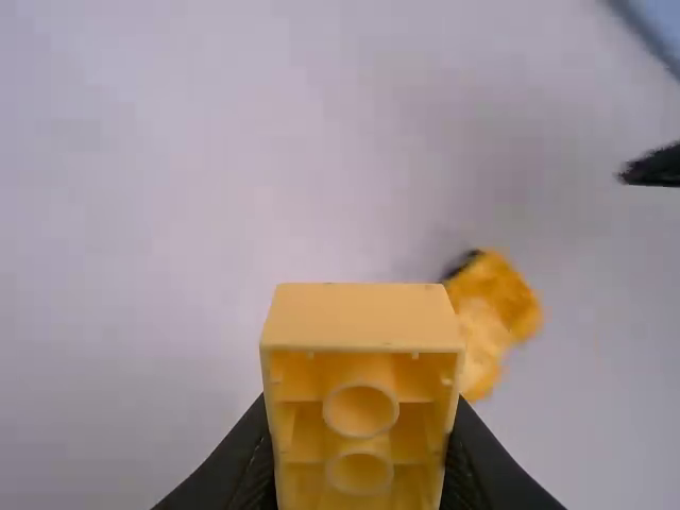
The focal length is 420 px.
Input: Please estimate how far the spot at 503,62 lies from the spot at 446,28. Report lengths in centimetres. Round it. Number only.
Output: 5
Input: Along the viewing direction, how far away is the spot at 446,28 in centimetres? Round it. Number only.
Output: 33
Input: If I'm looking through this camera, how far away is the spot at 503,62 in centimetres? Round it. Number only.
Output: 34
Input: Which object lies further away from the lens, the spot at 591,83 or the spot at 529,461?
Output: spot at 591,83
